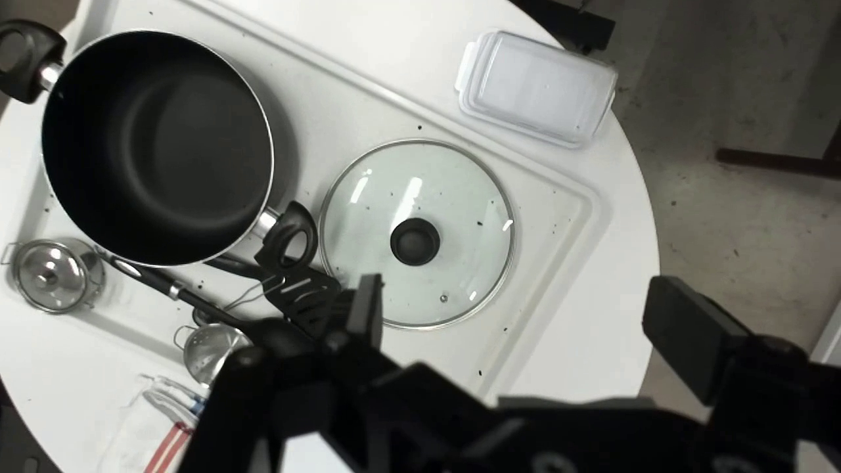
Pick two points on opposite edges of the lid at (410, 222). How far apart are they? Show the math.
Real size ≈ 24.3 cm
Edges: (352, 164), (487, 299)
Apparent size = √((487 − 352)² + (299 − 164)²) = 191 px
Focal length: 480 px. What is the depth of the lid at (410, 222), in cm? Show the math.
Distance = focal length × real size ÷ apparent size = 480 × 24.3 ÷ 191 = 61.1 cm
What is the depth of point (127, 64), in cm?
55.9
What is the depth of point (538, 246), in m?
0.607
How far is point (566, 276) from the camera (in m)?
0.602
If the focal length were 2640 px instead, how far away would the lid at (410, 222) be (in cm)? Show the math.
Distance = focal length × real size ÷ apparent size = 2640 × 24.3 ÷ 191 = 335.9 cm
